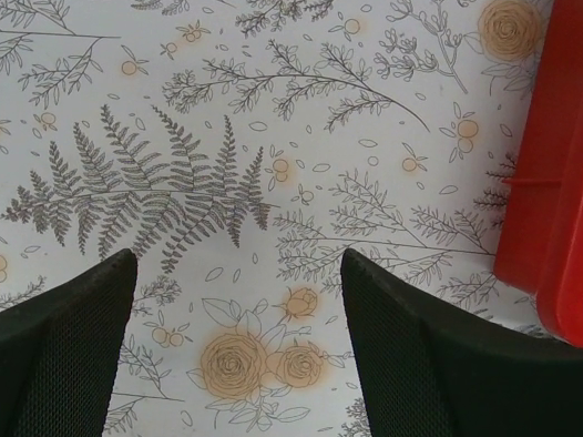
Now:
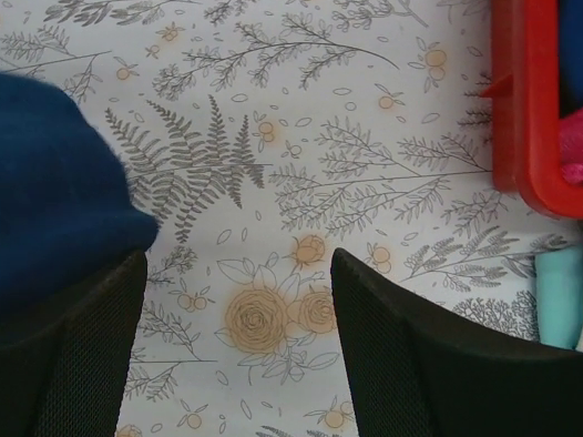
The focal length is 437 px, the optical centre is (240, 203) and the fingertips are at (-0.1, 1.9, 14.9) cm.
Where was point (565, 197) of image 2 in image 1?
[582, 329]
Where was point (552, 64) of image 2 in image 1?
out of view
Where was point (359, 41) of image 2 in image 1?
[396, 93]
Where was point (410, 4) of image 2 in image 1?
[455, 65]
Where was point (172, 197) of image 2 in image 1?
[164, 222]
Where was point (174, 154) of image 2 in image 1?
[174, 174]
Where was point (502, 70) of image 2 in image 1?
[533, 162]
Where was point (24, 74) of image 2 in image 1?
[6, 40]
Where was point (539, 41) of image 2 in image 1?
out of view
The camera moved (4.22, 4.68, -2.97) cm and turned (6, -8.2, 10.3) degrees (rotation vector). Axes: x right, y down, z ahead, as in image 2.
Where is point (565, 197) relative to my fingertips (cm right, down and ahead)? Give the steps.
Match in image 1: (582, 329)
Lens distortion: small
Corrected for the turn = (582, 329) rotated by (-6, 8.2, -10.3) degrees = (736, 321)
Shift in x = 736 - 565 = 171 px
Pixels from centre = 736 - 240 = 496 px
Depth = (focal length · move right - pixels from centre · move ahead) / shift = (437 · 4.22 - 496 · (-2.97)) / 171 = (1844.14 - (-1473.12)) / 171 = 3317.26 / 171 = 19.4 cm
Right of the camera ≈ 14.6 cm
Down from the camera ≈ -0.2 cm
Offset = (right, down, depth) - fingertips = (14.6, -0.2, 19.4) - (-0.1, 1.9, 14.9) = (14.7, -2.1, 4.5) cm
Would closing now pinch that exact spot? no
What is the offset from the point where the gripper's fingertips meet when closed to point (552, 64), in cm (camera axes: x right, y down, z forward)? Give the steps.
Match in image 1: out of view, so can't triangulate
Depth ≈ 19.5 cm
Right of the camera ≈ 14.1 cm
Down from the camera ≈ -6.3 cm
Offset = (right, down, depth) - fingertips = (14.1, -6.3, 19.5) - (-0.1, 1.9, 14.9) = (14.2, -8.2, 4.6) cm
Would closing now pinch that exact spot? no
